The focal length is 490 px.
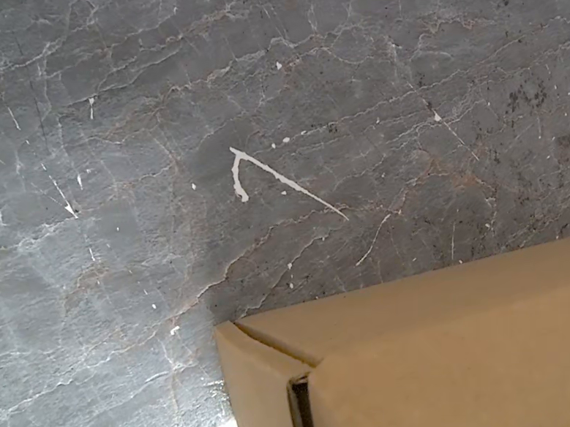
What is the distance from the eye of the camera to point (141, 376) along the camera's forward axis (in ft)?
0.79

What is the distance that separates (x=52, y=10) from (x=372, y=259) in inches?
7.24

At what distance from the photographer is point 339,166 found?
0.26m

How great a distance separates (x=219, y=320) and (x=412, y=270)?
10.9 cm

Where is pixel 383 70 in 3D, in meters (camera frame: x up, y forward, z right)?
(0.072, 0.267, 0.056)

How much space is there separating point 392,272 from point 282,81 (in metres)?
0.11

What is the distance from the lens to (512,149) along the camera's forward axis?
11.33 inches

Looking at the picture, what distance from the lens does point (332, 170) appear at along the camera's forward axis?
0.857ft

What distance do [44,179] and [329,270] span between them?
0.14 m

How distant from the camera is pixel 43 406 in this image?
231 mm

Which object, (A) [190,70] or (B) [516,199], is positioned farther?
(B) [516,199]

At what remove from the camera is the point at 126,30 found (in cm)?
23.8

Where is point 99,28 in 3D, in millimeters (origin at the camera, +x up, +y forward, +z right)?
(76, 235, -80)

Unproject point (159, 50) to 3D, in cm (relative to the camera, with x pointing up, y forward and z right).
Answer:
(7.0, 24.1, -5.6)

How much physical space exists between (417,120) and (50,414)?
0.23m

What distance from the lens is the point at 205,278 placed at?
246 mm

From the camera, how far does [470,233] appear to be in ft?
0.92

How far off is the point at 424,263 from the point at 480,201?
5.0cm

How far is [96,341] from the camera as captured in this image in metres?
0.24
